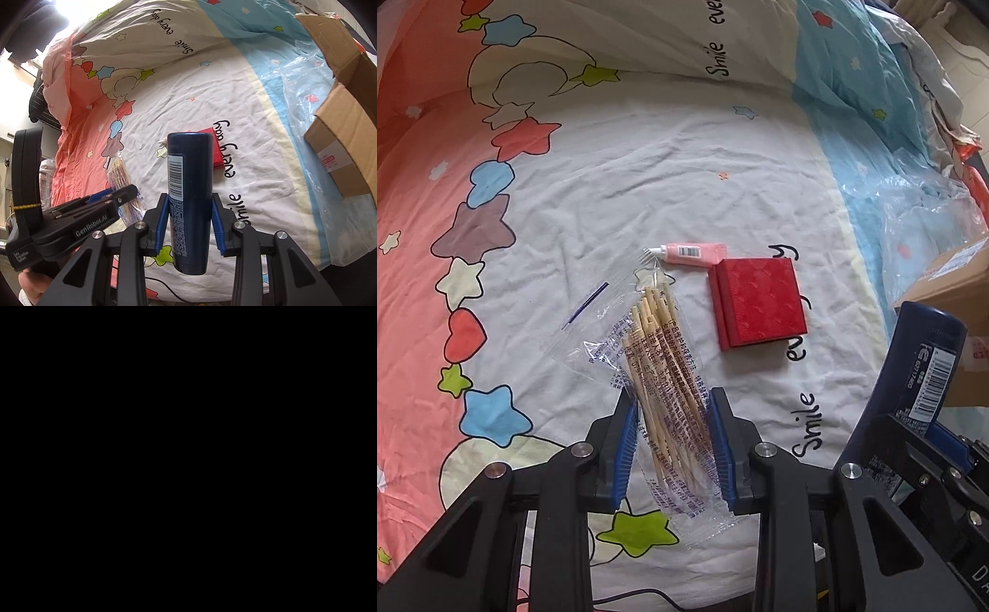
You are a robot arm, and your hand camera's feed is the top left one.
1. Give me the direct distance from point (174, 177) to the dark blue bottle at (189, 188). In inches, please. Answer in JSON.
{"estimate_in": 0.5}
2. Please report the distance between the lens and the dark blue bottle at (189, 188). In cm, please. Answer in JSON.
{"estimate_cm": 9.5}
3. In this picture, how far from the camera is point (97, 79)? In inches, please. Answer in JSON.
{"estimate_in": 15.1}
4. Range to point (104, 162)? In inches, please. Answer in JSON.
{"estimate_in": 14.9}
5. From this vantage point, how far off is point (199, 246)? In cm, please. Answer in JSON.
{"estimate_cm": 9.4}
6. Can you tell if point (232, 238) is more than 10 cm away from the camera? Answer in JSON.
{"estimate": false}
